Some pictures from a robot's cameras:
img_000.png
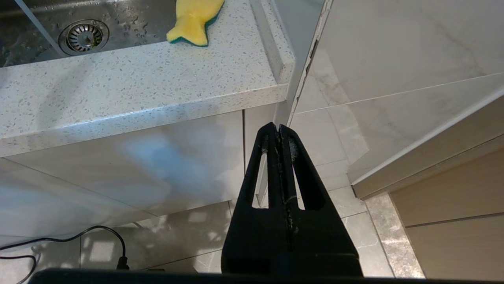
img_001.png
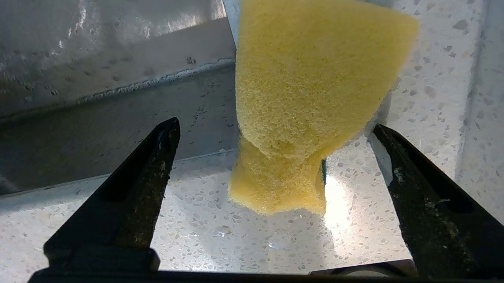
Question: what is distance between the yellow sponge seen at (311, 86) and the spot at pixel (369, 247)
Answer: 13.2 cm.

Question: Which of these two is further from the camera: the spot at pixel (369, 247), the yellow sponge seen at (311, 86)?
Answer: The spot at pixel (369, 247).

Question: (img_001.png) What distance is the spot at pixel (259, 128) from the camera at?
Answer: 11.8 cm.

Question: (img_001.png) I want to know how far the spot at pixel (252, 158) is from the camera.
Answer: 12.8 cm.

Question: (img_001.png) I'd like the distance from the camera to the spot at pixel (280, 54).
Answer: 10.5 cm.

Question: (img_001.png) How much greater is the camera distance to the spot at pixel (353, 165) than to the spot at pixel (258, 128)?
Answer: 2.7 cm.

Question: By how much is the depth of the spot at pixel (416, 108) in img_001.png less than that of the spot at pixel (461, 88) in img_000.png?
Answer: 25.5 cm.

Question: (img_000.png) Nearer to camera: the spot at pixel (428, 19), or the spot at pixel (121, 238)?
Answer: The spot at pixel (428, 19).

